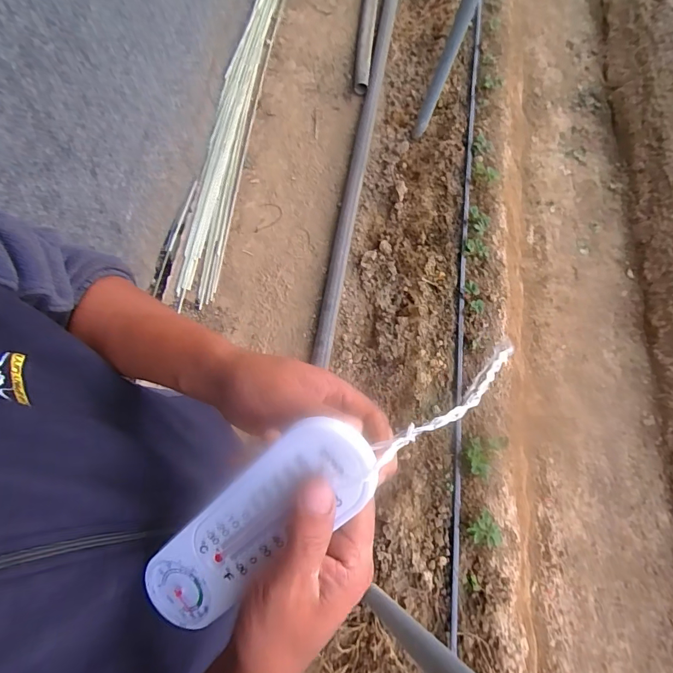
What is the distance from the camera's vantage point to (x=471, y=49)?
214.0 centimetres

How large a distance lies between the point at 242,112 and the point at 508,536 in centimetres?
203.7

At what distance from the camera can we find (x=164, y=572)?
0.314 m

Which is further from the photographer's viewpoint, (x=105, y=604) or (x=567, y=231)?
(x=567, y=231)

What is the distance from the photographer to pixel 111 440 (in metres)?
0.337

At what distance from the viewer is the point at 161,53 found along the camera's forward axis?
4.892 feet

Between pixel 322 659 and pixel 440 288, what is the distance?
133.2 centimetres

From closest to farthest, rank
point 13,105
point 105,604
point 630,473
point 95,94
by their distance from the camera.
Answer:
point 105,604, point 13,105, point 95,94, point 630,473

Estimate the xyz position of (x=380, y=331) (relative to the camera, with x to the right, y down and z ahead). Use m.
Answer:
(0.173, -0.020, 1.630)

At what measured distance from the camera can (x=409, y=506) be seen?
1367mm

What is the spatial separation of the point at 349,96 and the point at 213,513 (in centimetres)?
229.5

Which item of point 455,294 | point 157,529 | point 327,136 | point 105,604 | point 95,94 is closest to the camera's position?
point 105,604

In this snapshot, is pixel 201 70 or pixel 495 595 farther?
pixel 201 70

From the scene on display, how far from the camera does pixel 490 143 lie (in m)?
1.884

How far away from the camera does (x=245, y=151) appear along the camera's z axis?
1802 mm

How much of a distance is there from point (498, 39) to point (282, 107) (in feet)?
3.779

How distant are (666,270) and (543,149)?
0.959 meters

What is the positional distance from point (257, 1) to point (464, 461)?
2418mm

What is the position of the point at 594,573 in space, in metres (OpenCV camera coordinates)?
(1.028, 0.947, 1.654)

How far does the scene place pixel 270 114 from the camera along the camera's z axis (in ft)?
6.641

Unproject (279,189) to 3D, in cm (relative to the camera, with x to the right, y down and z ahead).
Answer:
(-26.6, -68.5, 192.8)

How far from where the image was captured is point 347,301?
1727 mm

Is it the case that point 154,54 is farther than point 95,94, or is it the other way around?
point 154,54
